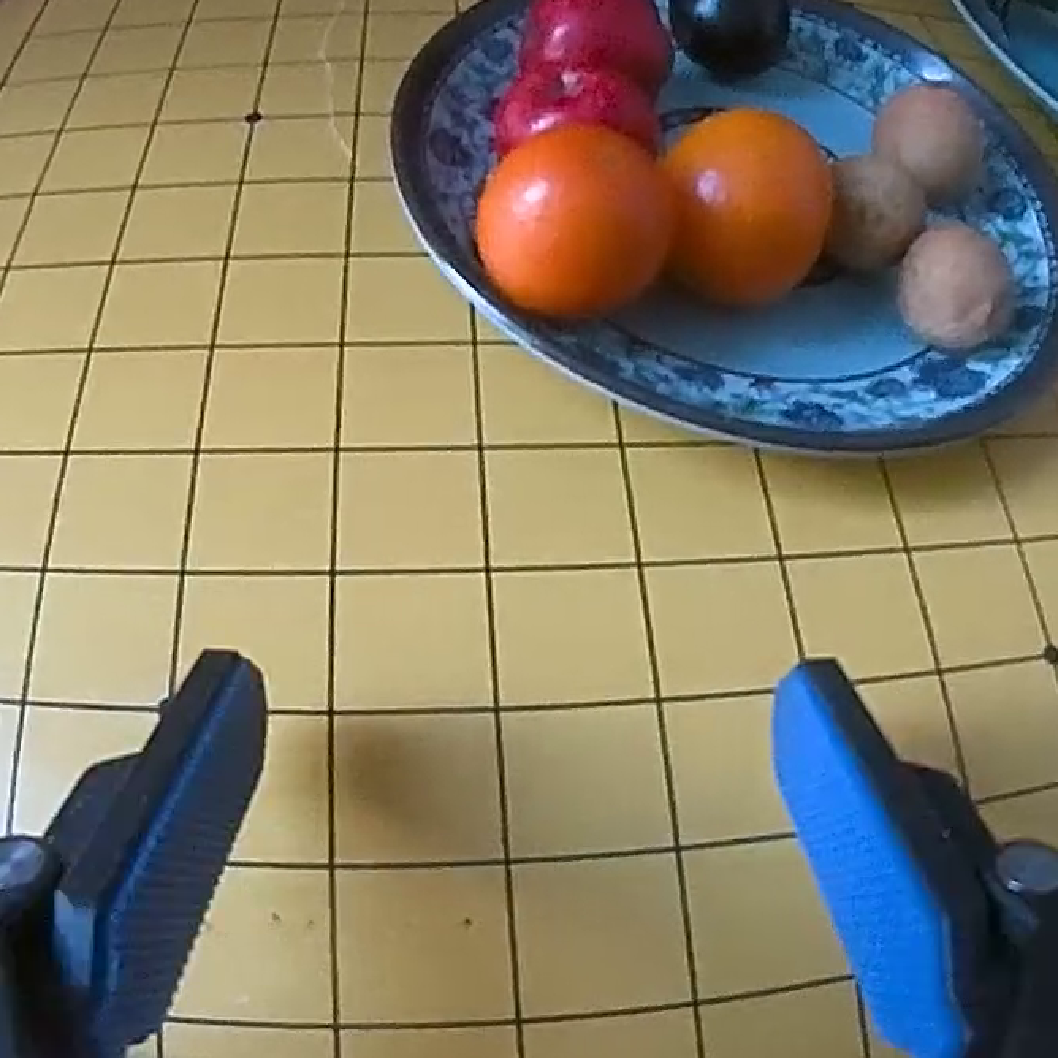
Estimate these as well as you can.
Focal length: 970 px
(1) For the orange-red round fruit at (575, 213) to reach the yellow grid board at (137, 385), which vertical direction in the image does it need to move?
Solution: down
(2) Is a gripper opening of 5 centimeters too small to fit around the orange-red round fruit at (575, 213)? Write 1 for yes and 0 for no.
Solution: 0
(3) Taking the blue-patterned plate at (822, 371) as the reference point, is the yellow grid board at (137, 385) to the right or to the left in the picture?
Solution: left
(4) The orange-red round fruit at (575, 213): which way does the yellow grid board at (137, 385) have to move to get there, right or left?
Solution: right
